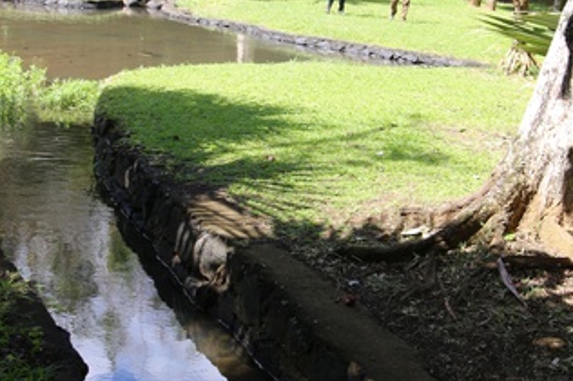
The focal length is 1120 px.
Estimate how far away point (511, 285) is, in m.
5.777
